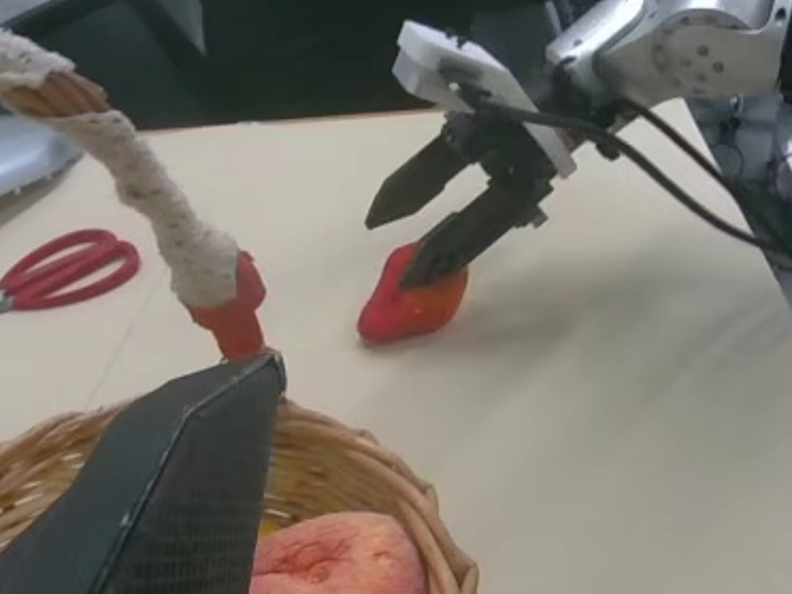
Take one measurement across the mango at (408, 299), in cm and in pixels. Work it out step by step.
True size ≈ 4.7 cm
Edges: (377, 284), (451, 321)
Size in the image = √((451 - 377)² + (321 - 284)²) = 83 px
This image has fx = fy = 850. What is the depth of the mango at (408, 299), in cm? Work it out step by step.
Distance from the camera = focal length · true size / size in the image = 850 · 4.7 / 83 = 48.1 cm
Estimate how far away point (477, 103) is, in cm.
39.9
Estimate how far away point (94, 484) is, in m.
0.067
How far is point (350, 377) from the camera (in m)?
0.467
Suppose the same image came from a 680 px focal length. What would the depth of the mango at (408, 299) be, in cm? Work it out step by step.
Distance from the camera = focal length · true size / size in the image = 680 · 4.7 / 83 = 38.5 cm
